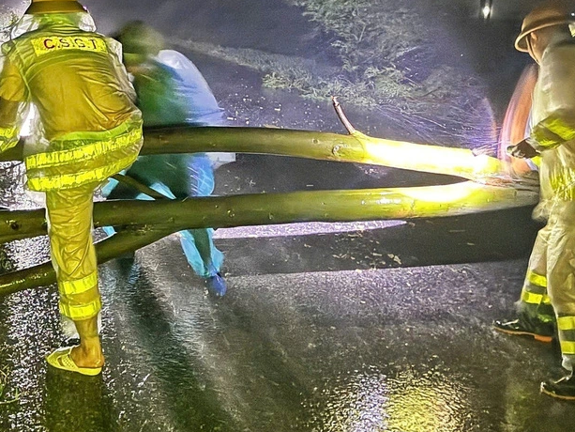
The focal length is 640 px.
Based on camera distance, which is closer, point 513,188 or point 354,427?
point 354,427

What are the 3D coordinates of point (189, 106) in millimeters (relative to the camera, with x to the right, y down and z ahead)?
(-683, -764, 4378)

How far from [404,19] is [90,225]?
656 inches

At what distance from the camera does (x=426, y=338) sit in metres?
4.23

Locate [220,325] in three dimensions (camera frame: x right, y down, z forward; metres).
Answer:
(-0.44, 0.70, 4.24)

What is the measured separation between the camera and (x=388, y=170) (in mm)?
8158

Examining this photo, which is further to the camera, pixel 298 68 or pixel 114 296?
pixel 298 68

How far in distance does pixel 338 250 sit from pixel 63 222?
298cm

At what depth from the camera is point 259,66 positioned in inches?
753

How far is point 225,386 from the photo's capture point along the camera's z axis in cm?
354

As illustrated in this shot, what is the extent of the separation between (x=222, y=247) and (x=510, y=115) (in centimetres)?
262

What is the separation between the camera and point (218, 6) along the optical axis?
30.0 meters

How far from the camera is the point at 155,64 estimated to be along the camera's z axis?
425 centimetres

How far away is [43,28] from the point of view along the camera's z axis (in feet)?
10.1

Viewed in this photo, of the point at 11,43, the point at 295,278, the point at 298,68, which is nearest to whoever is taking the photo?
the point at 11,43

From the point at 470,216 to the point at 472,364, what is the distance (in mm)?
3137

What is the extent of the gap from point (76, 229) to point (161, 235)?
914mm

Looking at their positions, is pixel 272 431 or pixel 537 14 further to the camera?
pixel 537 14

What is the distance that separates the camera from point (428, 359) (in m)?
3.99

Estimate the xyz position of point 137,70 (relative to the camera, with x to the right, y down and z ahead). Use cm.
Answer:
(-103, -100, 425)

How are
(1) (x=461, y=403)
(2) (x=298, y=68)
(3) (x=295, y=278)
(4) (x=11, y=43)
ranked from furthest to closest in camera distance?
(2) (x=298, y=68) → (3) (x=295, y=278) → (1) (x=461, y=403) → (4) (x=11, y=43)

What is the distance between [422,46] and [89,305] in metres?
16.0

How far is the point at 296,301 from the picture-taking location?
463 cm
